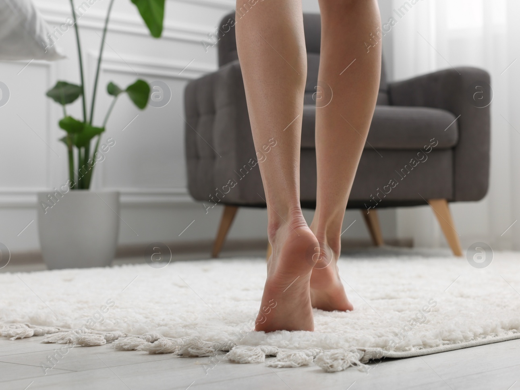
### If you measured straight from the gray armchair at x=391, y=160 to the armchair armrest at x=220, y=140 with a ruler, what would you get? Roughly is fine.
distance from the gray armchair at x=391, y=160 to the armchair armrest at x=220, y=140 is roughly 0.5 m

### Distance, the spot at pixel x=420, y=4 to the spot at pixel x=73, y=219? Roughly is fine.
From the spot at pixel x=420, y=4 to the spot at pixel x=73, y=219 it is 1.6 m.

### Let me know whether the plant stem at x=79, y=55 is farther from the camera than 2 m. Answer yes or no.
yes

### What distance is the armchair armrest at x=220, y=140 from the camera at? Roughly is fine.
The estimated depth of the armchair armrest at x=220, y=140 from the camera is 2.7 m.

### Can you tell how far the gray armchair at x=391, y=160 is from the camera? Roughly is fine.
The estimated depth of the gray armchair at x=391, y=160 from the camera is 2.7 m.

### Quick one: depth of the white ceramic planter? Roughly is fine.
The white ceramic planter has a depth from the camera of 2.6 m.

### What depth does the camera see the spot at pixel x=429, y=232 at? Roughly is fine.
The distance from the camera to the spot at pixel x=429, y=232 comes out to 3.3 m.

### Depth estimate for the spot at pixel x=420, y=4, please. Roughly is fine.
The spot at pixel x=420, y=4 is at a depth of 3.4 m.

